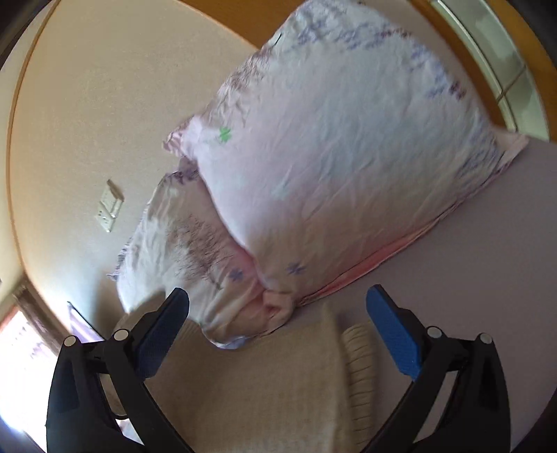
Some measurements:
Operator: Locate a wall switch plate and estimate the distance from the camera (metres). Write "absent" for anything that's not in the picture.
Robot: (x=109, y=208), 0.512 meters
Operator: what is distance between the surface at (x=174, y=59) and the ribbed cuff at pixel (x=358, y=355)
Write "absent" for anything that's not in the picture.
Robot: about 0.595 meters
